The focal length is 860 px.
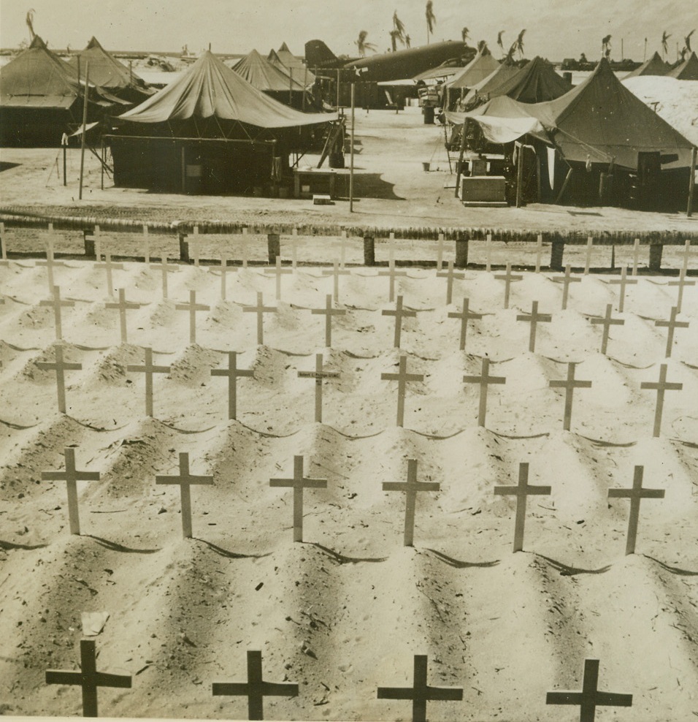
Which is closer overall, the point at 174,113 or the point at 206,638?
the point at 206,638

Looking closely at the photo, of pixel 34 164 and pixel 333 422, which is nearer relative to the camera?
pixel 333 422

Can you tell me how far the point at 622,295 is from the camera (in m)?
8.09

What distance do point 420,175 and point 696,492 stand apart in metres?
17.3

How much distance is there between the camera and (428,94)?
34.1 meters

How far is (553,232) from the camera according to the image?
9.97 metres

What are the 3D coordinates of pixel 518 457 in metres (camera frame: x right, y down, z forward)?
(1.05, 0.59, 5.32)

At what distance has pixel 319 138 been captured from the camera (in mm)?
25828

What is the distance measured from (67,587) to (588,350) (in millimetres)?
4892

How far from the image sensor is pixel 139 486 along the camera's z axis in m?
4.83

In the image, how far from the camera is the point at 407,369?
6836 mm

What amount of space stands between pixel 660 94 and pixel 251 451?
21041 millimetres

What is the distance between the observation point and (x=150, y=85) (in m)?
31.1

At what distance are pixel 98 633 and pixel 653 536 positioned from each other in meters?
2.73

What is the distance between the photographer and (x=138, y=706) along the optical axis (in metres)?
3.19

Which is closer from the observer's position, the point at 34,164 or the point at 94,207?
the point at 94,207

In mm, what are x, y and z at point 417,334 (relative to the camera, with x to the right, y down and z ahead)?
(603, -235, 7609)

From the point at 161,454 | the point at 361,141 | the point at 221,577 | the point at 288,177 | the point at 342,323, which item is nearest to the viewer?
the point at 221,577

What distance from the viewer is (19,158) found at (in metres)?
22.9

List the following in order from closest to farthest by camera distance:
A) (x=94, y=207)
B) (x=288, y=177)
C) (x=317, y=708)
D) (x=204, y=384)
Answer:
(x=317, y=708), (x=204, y=384), (x=94, y=207), (x=288, y=177)

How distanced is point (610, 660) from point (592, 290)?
19.4 feet

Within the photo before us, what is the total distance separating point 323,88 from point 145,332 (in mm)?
30110

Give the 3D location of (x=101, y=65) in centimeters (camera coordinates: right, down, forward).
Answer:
(-813, -968, 2823)
